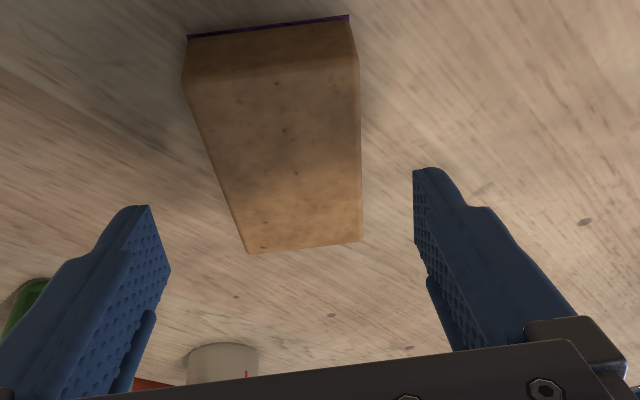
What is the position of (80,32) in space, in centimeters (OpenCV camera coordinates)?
(-8.8, -6.2, 16.4)

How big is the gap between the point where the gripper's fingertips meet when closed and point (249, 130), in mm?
40

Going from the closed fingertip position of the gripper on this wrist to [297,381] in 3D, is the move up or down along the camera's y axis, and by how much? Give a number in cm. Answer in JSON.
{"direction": "down", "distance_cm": 1.8}

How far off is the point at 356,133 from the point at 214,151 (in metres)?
0.06

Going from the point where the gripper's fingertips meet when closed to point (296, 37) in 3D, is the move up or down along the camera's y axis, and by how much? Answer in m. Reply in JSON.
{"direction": "up", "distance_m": 0.066}

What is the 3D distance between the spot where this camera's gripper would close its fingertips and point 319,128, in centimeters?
4.0

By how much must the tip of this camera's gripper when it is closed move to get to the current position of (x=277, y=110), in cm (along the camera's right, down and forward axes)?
(-0.4, -4.0, 0.8)

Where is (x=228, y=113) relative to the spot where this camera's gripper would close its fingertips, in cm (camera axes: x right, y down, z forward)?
(-2.1, -3.9, 0.8)

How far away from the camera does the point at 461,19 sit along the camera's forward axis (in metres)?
0.17

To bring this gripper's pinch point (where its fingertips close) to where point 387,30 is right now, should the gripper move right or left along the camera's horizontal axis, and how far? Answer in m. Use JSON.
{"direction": "right", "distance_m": 0.038}

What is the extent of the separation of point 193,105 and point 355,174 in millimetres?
73

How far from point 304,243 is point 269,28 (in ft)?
0.35

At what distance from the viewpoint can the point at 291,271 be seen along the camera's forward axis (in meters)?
0.30

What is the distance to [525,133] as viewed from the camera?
0.732 ft

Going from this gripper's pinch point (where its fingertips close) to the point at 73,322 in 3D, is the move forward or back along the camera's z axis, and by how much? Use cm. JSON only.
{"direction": "back", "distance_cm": 5.5}

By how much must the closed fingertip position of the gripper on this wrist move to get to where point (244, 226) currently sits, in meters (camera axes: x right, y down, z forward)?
(-0.025, 0.005, 0.059)

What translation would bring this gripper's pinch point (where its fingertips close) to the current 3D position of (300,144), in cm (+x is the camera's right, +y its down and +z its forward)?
(0.4, -3.0, 2.2)

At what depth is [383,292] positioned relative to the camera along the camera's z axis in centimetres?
34.0

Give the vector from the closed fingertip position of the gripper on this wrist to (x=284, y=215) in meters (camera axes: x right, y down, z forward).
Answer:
(-0.005, 0.000, 0.056)

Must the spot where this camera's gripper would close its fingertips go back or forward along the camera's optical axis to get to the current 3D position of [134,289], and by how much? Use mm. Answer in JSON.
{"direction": "back", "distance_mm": 25}
